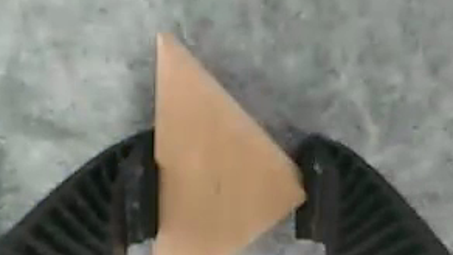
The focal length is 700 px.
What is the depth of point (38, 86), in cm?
11.2
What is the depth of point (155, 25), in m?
0.111
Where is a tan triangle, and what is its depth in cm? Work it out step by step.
Pixel: (228, 184)
Edge pixels: (160, 173), (296, 176)
Size in pixels = sqrt((296 - 160)^2 + (176 - 173)^2) = 136 px
True size ≈ 2.2 cm
Distance = focal length * true size / size in pixels = 700 * 2.2 / 136 = 11.3 cm
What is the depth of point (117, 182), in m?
0.105
